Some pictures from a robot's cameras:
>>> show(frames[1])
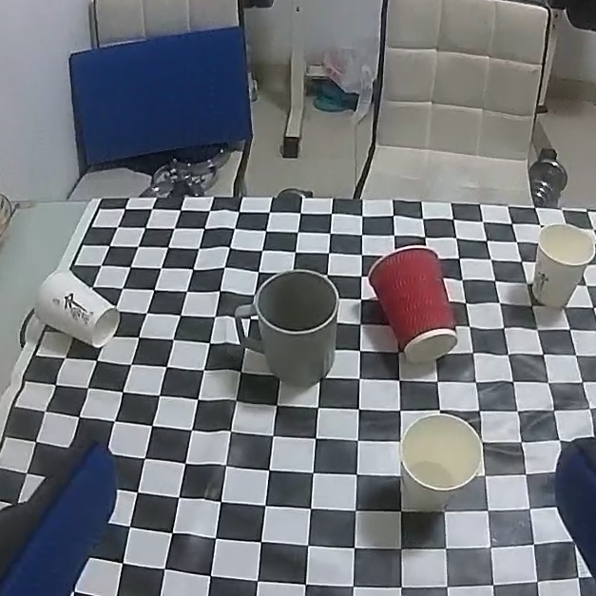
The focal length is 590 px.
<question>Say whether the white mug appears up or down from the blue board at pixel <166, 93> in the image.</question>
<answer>down</answer>
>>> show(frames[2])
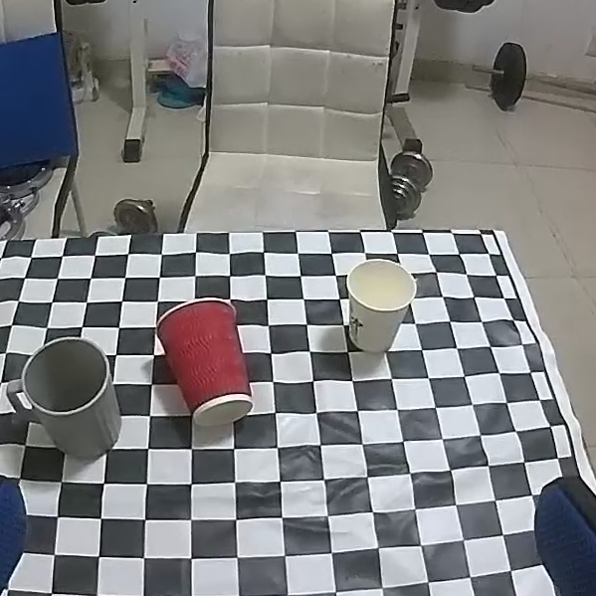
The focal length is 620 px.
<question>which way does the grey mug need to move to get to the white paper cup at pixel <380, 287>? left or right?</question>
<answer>right</answer>
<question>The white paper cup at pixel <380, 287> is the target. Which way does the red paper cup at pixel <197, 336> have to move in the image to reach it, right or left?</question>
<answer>right</answer>
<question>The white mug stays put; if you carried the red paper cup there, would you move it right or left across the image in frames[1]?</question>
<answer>left</answer>
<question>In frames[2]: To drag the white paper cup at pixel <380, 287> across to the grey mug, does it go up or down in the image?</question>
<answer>down</answer>
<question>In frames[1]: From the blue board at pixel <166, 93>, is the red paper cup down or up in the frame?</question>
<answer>down</answer>
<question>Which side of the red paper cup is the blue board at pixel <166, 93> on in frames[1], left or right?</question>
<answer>left</answer>
